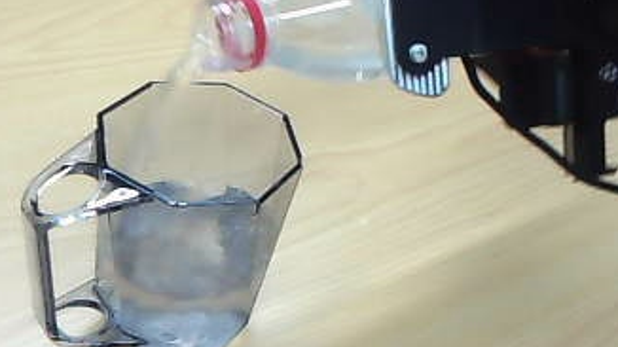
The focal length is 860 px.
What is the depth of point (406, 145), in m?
0.543
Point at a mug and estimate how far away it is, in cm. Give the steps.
Position in the image: (196, 164)
Endpoints: (105, 346), (196, 84)
Size in pixels = √((196 − 105)² + (346 − 84)²) = 277 px
Physical size ≈ 11.9 cm
Distance from the camera = focal length × physical size ÷ size in pixels = 860 × 11.9 ÷ 277 = 36.9 cm
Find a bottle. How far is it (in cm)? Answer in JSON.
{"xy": [313, 18], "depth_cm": 34.0}
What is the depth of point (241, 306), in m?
0.365
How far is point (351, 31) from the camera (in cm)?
34.1
